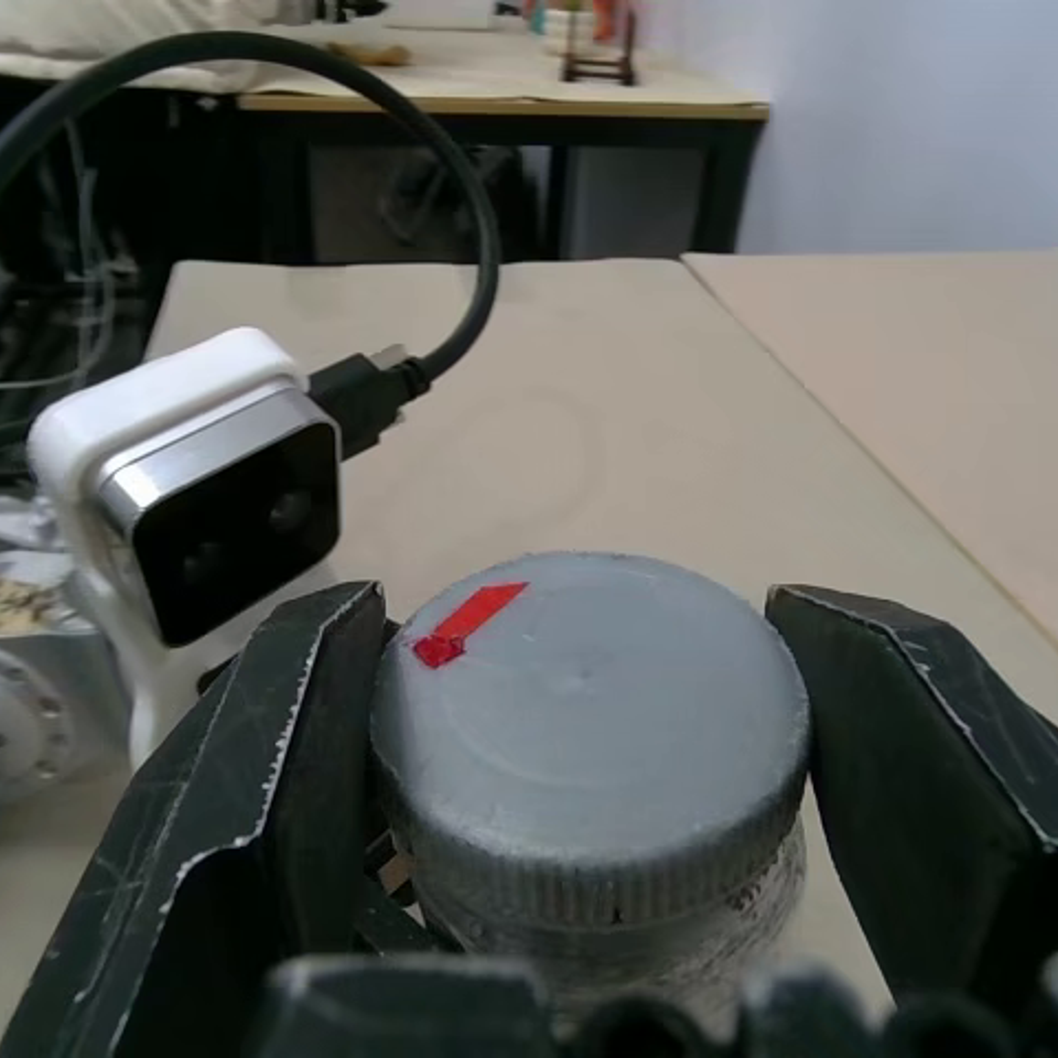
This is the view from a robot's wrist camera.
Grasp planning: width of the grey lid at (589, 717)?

about 4cm

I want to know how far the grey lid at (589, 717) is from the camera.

about 8cm

